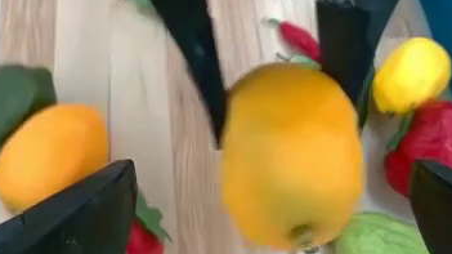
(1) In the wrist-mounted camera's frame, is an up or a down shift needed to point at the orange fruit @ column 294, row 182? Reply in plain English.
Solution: Down from the camera's view.
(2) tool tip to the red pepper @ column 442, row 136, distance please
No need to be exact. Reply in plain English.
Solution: Something like 18 cm.
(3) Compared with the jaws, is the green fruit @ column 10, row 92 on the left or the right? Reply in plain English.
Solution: That's left.
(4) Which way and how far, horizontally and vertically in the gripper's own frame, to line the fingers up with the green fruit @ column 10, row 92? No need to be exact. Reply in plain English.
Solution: Shift 16 cm to the left and 3 cm down.
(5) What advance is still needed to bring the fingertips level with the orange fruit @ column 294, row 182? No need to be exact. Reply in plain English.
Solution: About 2 cm.
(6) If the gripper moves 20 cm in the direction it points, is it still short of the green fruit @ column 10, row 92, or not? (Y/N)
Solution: N.
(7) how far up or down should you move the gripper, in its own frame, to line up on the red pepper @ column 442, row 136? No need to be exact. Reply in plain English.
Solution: For the arm to point straight at the red pepper @ column 442, row 136, its up/down shift in the gripper frame is 5 cm down.
